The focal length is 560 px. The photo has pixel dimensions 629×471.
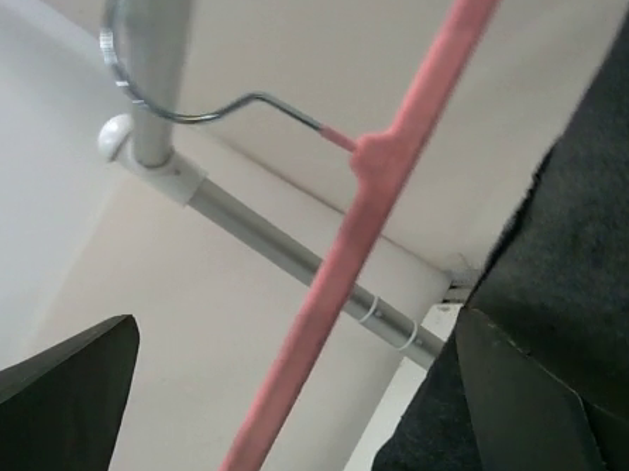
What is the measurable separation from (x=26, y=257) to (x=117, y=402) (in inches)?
32.26

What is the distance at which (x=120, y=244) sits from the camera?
34.64 inches

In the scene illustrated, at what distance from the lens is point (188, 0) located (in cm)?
14.5

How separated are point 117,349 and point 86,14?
0.82 m

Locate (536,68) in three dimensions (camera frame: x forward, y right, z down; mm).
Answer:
(432, 172, -129)

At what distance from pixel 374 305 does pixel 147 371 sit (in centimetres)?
62.5

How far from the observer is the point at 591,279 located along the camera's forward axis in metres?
0.14

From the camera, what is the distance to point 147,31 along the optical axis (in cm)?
15.2

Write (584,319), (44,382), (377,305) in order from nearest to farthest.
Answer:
(44,382)
(584,319)
(377,305)

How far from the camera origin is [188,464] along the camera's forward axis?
2.902 ft

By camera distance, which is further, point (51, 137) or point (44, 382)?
point (51, 137)

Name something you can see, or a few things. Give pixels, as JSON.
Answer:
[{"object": "pink hanger", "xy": [349, 240]}]

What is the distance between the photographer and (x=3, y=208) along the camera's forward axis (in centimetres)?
84.8

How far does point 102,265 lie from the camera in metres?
0.87

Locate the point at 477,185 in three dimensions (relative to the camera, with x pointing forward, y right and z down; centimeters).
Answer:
(65.3, 19.0, -5.8)

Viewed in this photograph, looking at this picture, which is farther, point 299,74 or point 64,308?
point 64,308

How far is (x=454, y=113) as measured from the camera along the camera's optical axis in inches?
21.79

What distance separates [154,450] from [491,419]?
0.86 metres
